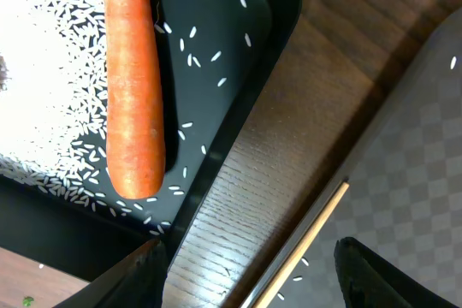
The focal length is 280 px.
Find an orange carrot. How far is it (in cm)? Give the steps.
Position in the image: (134, 94)
Endpoints: (107, 99), (161, 99)
Apparent span = 161 − 107 = 54 px
Actual span ≈ 2.7 cm
Depth = focal length × actual span ÷ apparent span = 280 × 2.7 ÷ 54 = 14.0 cm
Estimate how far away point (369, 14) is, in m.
0.156
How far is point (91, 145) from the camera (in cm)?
16.9
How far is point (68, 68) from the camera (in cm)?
15.8
